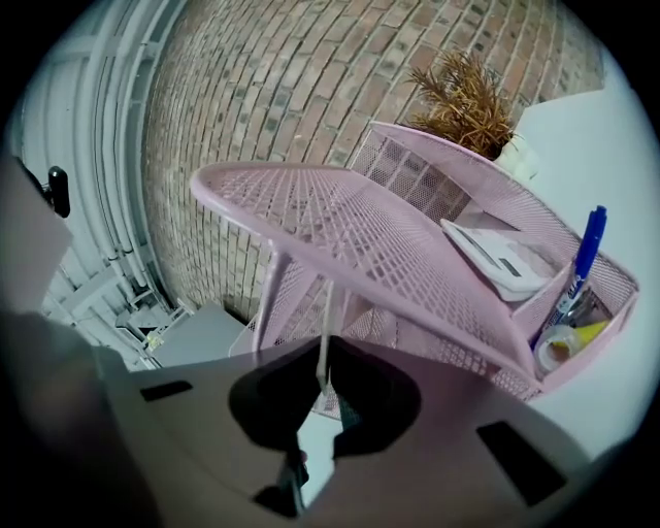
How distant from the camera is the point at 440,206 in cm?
34.1

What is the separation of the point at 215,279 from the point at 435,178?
1.118 m

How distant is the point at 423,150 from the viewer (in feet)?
0.598

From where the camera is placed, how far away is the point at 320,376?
0.094 metres

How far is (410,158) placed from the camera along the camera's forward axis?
312 millimetres

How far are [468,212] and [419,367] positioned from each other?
0.397 metres

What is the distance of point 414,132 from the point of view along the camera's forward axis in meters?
0.137

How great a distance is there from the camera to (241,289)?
75.9cm

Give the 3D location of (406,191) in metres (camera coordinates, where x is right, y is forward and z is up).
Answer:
(0.198, 0.352, 0.176)

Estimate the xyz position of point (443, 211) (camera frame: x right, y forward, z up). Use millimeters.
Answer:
(301, 343, 127)

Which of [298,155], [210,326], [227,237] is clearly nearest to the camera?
[298,155]

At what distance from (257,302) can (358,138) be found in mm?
828

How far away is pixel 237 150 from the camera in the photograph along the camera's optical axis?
409 millimetres

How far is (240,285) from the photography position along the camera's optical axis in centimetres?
74.4

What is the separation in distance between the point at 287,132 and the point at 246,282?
25.77 inches

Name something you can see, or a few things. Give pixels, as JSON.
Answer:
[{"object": "notebook", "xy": [326, 339]}, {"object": "blue pen", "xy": [584, 269]}]

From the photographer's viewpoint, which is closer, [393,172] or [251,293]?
[393,172]

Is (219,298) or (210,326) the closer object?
(210,326)
